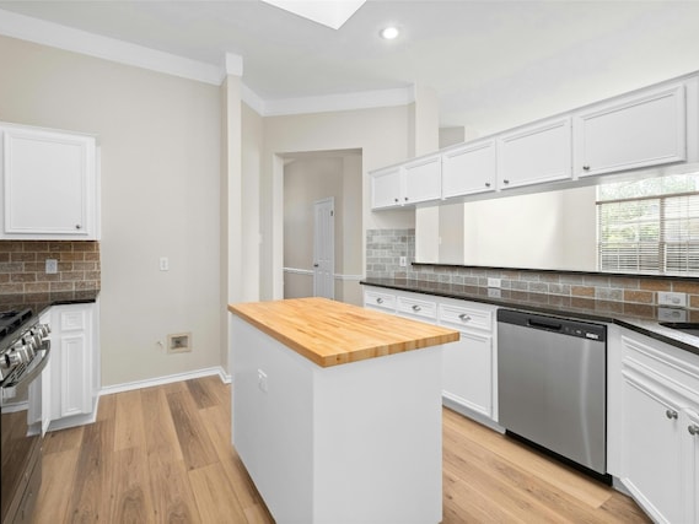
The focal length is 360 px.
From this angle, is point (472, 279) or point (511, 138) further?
point (472, 279)

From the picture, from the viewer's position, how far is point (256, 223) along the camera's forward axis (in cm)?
399

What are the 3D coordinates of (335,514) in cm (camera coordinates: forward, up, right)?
(127, -89, -5)

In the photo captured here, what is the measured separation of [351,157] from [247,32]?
252 cm

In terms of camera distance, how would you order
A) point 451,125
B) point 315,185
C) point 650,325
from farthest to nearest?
point 315,185 → point 451,125 → point 650,325

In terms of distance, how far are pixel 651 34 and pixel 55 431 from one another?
18.3 feet

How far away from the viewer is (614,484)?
6.29 ft

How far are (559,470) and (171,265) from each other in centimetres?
329

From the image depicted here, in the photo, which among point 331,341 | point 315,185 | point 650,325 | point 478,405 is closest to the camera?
point 331,341

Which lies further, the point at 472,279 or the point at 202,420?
the point at 472,279

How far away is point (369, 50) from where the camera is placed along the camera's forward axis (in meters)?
3.36

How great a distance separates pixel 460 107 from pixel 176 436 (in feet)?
15.6

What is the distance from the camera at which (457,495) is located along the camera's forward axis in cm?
186

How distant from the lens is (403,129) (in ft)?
13.4

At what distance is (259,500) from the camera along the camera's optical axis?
1804 millimetres

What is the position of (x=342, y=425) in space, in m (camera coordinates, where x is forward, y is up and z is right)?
(1.28, -0.58, -0.03)

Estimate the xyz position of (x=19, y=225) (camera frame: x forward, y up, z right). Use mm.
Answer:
(2386, 253, -2261)

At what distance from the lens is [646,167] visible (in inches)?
79.6

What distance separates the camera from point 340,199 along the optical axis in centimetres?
563

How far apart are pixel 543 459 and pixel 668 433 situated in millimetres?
816

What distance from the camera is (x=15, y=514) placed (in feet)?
4.47

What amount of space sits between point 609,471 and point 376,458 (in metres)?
1.37

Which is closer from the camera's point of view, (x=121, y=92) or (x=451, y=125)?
(x=121, y=92)
